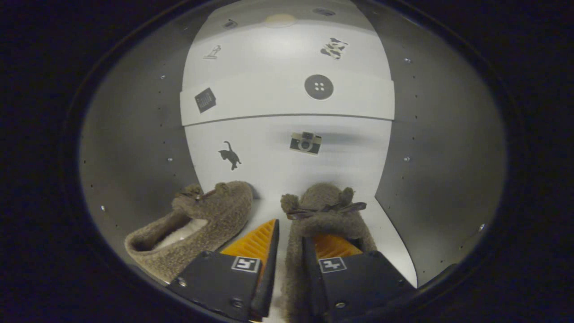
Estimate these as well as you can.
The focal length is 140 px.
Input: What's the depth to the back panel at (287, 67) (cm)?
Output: Roughly 14.9 centimetres.
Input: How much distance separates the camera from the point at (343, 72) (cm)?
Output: Roughly 14.6 centimetres.
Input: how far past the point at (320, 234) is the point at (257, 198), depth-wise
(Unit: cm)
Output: Roughly 13.9 centimetres.
